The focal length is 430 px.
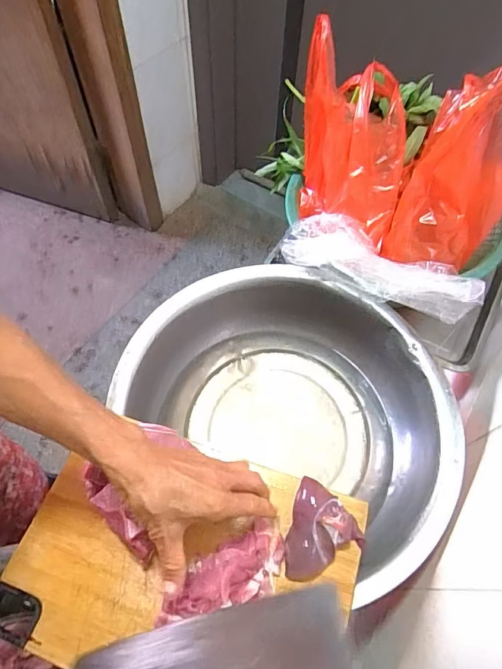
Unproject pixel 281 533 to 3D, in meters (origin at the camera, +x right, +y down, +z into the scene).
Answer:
(0.032, 0.204, 0.445)

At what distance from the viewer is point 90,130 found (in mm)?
1324

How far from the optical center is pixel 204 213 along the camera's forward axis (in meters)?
1.535

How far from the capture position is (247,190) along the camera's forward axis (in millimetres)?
1611

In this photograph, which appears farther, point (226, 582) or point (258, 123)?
point (258, 123)

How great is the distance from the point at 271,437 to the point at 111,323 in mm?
883

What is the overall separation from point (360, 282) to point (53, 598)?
50.4 cm

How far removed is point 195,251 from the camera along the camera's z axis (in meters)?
1.475

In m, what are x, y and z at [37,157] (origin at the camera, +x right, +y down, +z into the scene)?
(-0.740, -0.612, 1.460)

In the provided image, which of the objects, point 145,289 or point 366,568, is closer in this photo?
point 366,568

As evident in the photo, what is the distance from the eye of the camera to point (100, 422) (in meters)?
0.349

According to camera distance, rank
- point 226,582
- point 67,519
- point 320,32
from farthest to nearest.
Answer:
point 320,32 → point 67,519 → point 226,582

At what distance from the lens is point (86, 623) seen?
40.2 cm

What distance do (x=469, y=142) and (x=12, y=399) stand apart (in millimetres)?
618

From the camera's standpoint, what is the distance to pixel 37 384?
0.324 m

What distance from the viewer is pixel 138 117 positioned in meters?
1.258

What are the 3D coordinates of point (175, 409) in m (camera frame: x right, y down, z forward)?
(-0.113, 0.112, 0.642)

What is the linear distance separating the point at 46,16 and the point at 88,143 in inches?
13.48

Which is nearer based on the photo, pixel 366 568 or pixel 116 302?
pixel 366 568

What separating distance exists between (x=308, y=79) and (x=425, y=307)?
407mm

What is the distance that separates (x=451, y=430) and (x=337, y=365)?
7.82 inches

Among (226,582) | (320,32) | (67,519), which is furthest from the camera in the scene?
(320,32)

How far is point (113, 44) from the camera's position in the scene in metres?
1.083
